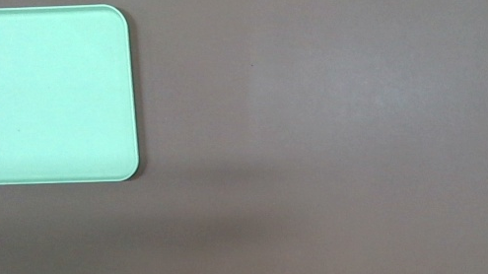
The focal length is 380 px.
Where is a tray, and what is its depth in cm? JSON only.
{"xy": [55, 114], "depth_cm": 59.0}
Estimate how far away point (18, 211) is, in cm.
61.5
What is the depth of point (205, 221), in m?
0.611
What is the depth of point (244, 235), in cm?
61.2
